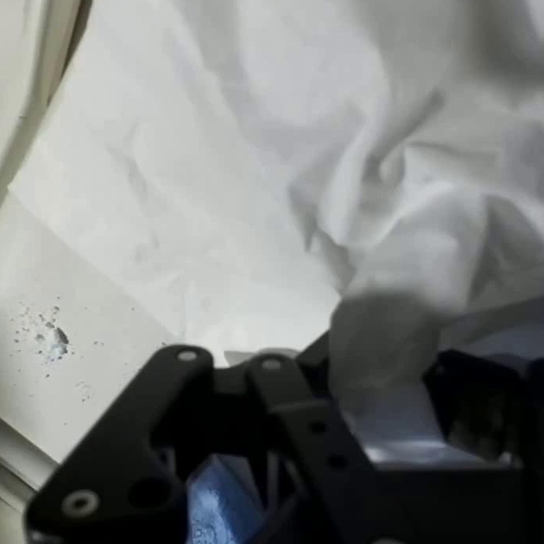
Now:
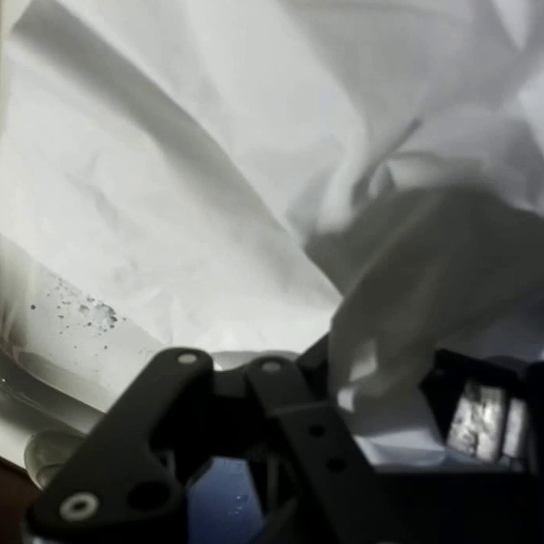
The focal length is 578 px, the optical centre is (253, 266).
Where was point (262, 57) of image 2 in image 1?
[232, 186]
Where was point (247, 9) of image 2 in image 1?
[229, 155]
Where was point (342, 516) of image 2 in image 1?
on the gripper
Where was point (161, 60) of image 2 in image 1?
[161, 169]
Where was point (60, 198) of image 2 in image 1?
[52, 245]
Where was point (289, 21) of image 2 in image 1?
[255, 170]
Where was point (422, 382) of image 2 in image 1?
on the gripper
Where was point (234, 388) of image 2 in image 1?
on the gripper
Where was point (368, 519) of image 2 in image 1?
on the gripper
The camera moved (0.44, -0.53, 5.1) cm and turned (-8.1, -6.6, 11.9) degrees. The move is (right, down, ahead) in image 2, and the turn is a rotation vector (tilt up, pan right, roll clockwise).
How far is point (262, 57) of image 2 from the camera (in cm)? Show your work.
In image 1: (232, 186)
Lens distortion: small
Without the rotation = (232, 186) rotated by (8.1, 6.6, -11.9) degrees = (273, 100)
Disparity in y = 100 - 57 = 43 px
Pixels from centre = 100 - 266 = -166 px
Depth = (focal length * move down - pixels from centre * move ahead) / disparity = (578 * (-0.53) - (-166) * 5.1) / 43 = (-306.34 - (-846.6)) / 43 = 540.26 / 43 = 12.6 cm
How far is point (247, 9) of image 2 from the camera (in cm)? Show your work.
In image 1: (229, 155)
Lens distortion: small
Without the rotation = (229, 155) rotated by (8.1, 6.6, -11.9) degrees = (264, 69)
Disparity in y = 69 - 9 = 60 px
Pixels from centre = 69 - 266 = -197 px
Depth = (focal length * move down - pixels from centre * move ahead) / disparity = (578 * (-0.53) - (-197) * 5.1) / 60 = (-306.34 - (-1004.7)) / 60 = 698.36 / 60 = 11.6 cm
